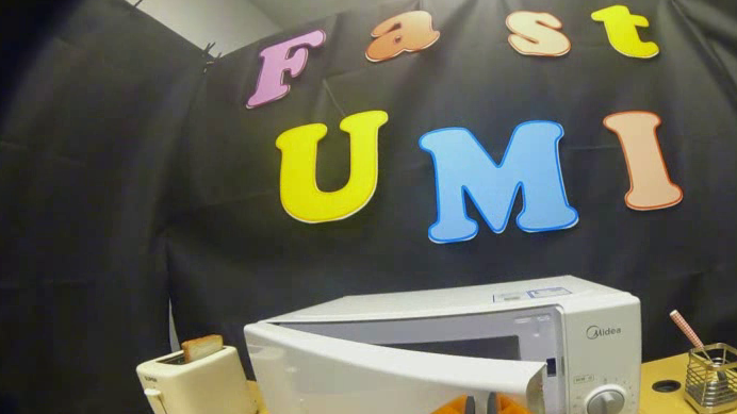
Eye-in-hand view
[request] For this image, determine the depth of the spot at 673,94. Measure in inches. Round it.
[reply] Roughly 24 inches from the viewpoint.
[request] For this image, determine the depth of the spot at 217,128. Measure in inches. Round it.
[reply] Roughly 43 inches from the viewpoint.
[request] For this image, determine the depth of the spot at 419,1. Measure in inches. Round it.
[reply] Roughly 39 inches from the viewpoint.
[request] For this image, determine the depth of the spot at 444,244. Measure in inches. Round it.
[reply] Roughly 29 inches from the viewpoint.
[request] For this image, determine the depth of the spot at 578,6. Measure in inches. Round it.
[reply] Roughly 31 inches from the viewpoint.
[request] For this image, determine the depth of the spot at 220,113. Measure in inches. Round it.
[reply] Roughly 43 inches from the viewpoint.
